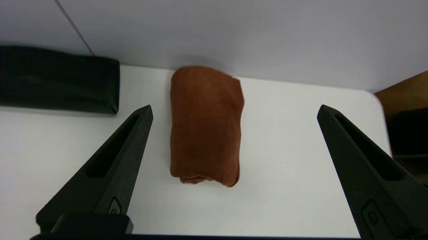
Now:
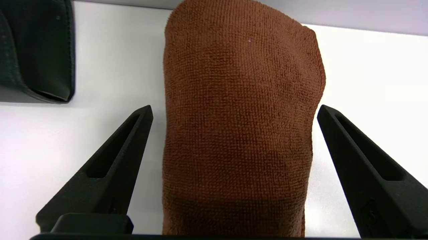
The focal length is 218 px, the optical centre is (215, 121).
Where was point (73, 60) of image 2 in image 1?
[119, 94]
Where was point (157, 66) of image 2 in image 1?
[164, 98]
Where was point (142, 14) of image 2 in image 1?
[156, 71]
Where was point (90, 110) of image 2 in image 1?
hidden
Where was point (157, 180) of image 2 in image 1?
[163, 159]
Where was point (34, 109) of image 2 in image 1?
[94, 119]
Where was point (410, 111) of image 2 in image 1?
[300, 123]
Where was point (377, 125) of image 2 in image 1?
[283, 130]
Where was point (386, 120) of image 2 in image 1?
[287, 127]
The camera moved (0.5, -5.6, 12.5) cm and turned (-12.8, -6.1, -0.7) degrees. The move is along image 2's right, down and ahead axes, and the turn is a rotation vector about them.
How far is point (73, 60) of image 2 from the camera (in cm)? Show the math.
In image 1: (119, 94)
Lens distortion: small
With the camera's turn undone = (119, 94) rotated by (12.8, 6.1, 0.7) degrees = (142, 43)
Shift in x = 142 - 73 = 69 px
Pixels from centre = 142 - 215 = -73 px
Depth = (focal length × move right - pixels from centre × move ahead) / shift = (218 × 0.5 - (-73) × 12.5) / 69 = (109 - (-912.5)) / 69 = 1021.5 / 69 = 14.8 cm
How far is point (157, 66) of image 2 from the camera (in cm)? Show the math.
In image 1: (164, 98)
Lens distortion: small
With the camera's turn undone = (164, 98) rotated by (12.8, 6.1, 0.7) degrees = (187, 47)
Shift in x = 187 - 157 = 30 px
Pixels from centre = 187 - 215 = -28 px
Depth = (focal length × move right - pixels from centre × move ahead) / shift = (218 × 0.5 - (-28) × 12.5) / 30 = (109 - (-350)) / 30 = 459 / 30 = 15.3 cm
